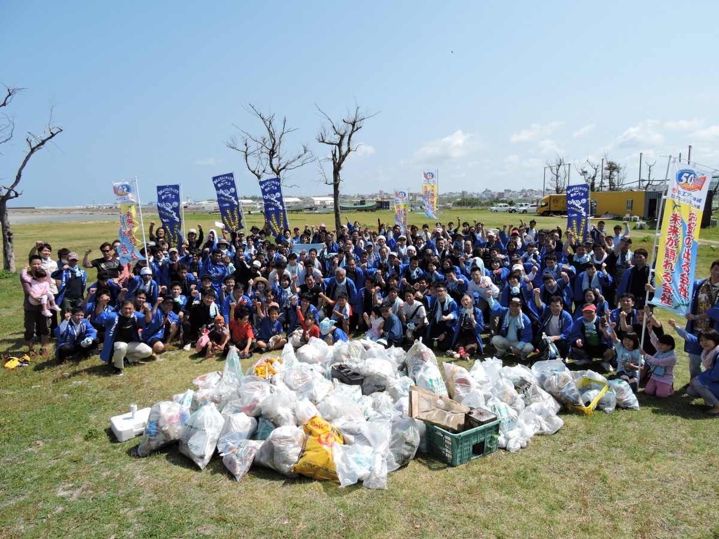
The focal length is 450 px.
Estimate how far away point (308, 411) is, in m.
4.895
